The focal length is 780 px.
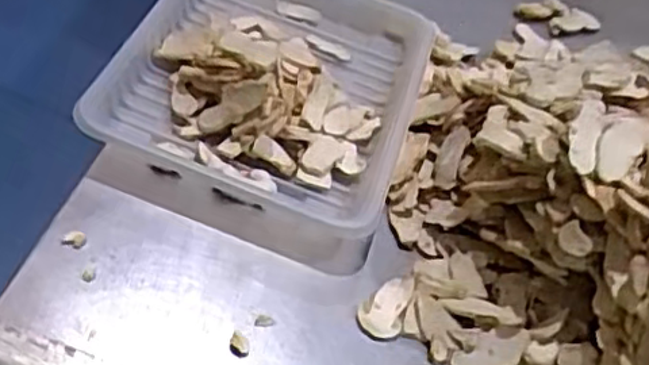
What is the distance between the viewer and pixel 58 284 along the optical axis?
432 millimetres

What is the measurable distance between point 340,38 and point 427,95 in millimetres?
94

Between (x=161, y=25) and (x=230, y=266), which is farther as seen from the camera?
(x=161, y=25)

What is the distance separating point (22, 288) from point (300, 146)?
0.686 feet

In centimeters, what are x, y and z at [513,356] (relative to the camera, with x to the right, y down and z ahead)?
(10.8, 10.0, 46.3)

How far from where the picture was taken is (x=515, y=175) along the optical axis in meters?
0.502

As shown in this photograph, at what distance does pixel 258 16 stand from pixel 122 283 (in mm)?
278

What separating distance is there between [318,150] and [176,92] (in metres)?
0.111

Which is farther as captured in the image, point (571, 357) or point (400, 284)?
point (400, 284)

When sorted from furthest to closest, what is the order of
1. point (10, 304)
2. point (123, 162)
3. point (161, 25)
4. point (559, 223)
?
point (161, 25), point (123, 162), point (559, 223), point (10, 304)

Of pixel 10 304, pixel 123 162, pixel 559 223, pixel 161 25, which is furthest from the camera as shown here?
pixel 161 25

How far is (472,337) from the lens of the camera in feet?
1.555

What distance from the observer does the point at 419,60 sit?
62.3cm

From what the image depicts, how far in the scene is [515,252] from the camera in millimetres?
488

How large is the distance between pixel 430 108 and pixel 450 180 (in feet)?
0.212

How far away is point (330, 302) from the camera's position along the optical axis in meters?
0.477

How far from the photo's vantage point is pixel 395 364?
46.1 cm

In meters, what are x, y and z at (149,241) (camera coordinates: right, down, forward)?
(-0.107, 0.036, 0.469)

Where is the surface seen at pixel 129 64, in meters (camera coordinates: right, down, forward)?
(-0.139, -0.084, 0.544)

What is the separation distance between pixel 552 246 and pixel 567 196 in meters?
0.030

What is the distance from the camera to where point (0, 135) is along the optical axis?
5.395ft

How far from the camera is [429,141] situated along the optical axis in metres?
0.564

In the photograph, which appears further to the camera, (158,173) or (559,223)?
(158,173)
